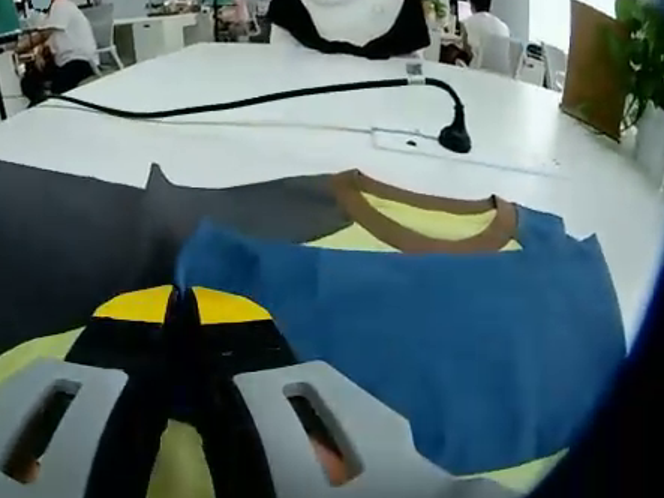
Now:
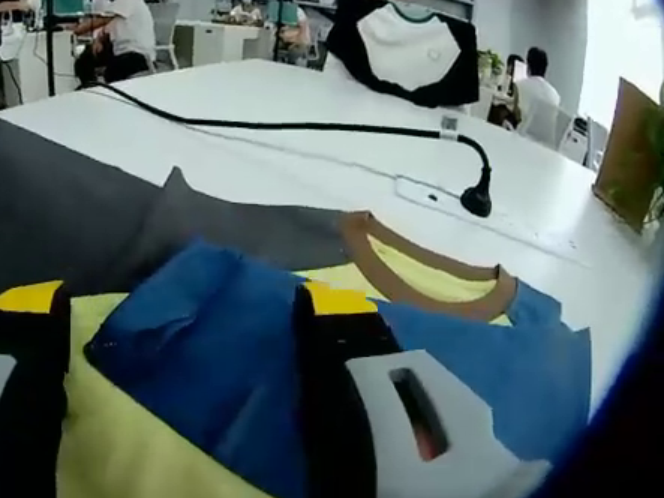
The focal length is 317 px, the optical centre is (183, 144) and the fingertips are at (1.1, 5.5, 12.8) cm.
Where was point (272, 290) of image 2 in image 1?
[291, 268]
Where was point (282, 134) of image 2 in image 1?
[247, 110]
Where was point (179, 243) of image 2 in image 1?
[177, 241]
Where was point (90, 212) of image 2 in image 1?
[76, 229]
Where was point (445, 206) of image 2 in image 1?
[426, 149]
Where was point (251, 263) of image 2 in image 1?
[258, 246]
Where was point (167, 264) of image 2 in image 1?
[178, 265]
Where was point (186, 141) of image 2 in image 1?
[154, 136]
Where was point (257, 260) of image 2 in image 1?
[262, 241]
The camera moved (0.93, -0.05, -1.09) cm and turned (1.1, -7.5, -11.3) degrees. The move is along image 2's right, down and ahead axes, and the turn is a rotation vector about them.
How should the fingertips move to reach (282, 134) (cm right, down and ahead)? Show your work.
In image 1: (247, 110)
Lens distortion: too large to triangulate
Depth: about 34.3 cm
Right of the camera: about 11.2 cm
Down from the camera: about -1.1 cm
Offset = (right, down, depth) - fingertips = (11.2, -1.1, 34.3) - (1.1, 5.5, 12.8) = (10.1, -6.6, 21.5) cm
Between the fingers? no
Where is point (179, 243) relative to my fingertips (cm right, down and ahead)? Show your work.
In image 1: (177, 241)
Lens distortion: small
With the camera's turn undone = (177, 241) rotated by (-1.1, 7.5, 11.3) degrees = (199, 249)
Shift in x = 199 - 179 = 20 px
Pixels from centre = 199 - 183 = 16 px
Depth = (focal length * move right - pixels from centre * move ahead) / shift = (317 * 0.93 - 16 * (-1.09)) / 20 = (294.81 - (-17.44)) / 20 = 312.25 / 20 = 15.6 cm
Right of the camera: about -0.2 cm
Down from the camera: about 5.1 cm
Offset = (right, down, depth) - fingertips = (-0.2, 5.1, 15.6) - (1.1, 5.5, 12.8) = (-1.3, -0.4, 2.8) cm
Between the fingers? no
